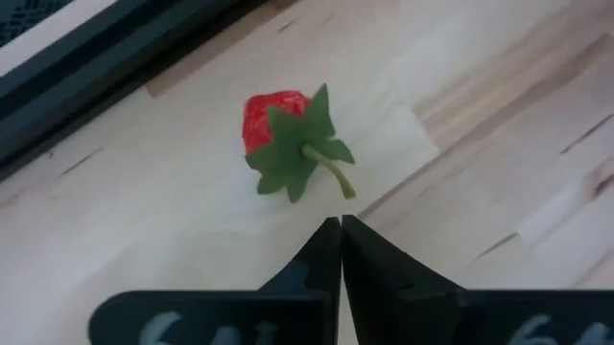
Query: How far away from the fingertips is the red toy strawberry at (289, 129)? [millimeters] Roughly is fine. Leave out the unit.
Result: 39
